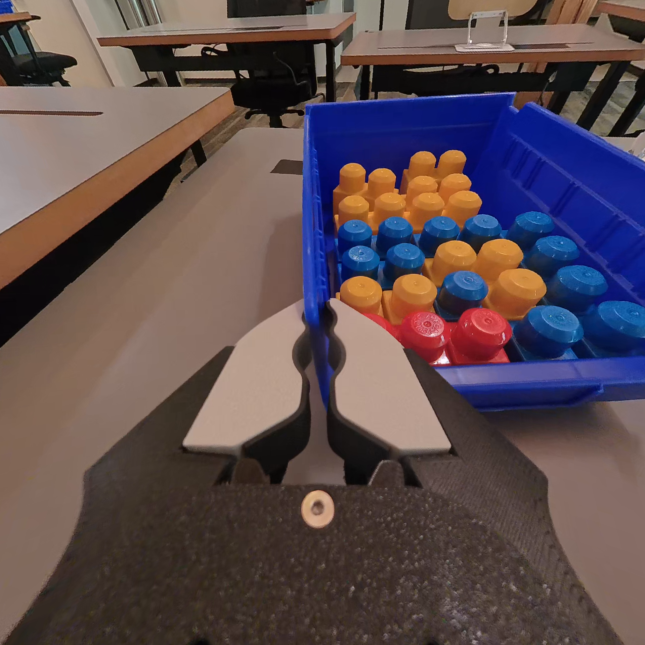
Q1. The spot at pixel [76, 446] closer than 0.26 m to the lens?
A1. yes

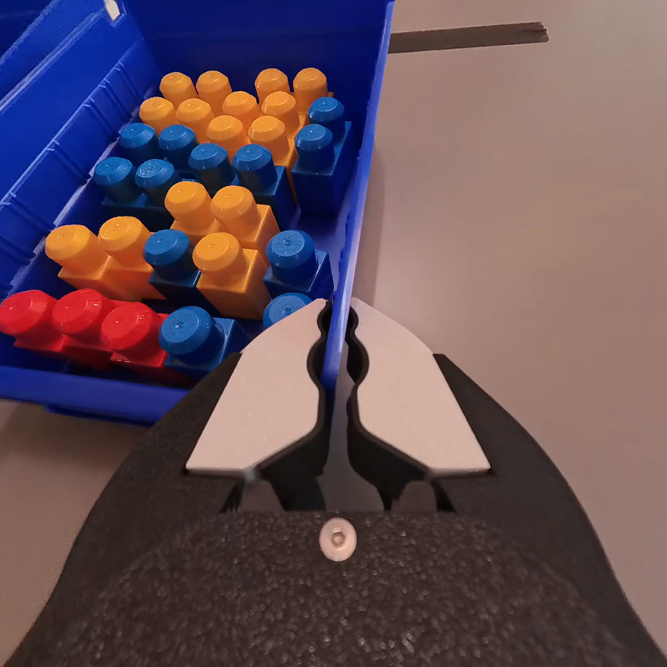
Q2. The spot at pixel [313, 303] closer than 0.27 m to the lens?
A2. yes

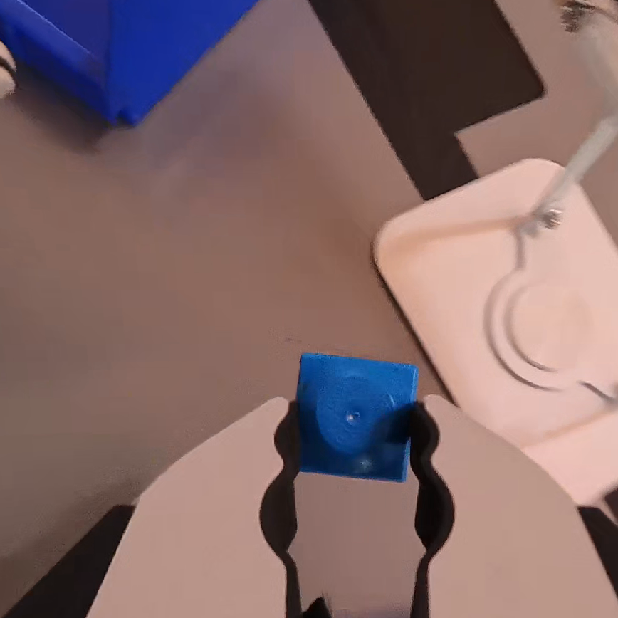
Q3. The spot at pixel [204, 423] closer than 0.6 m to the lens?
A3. yes

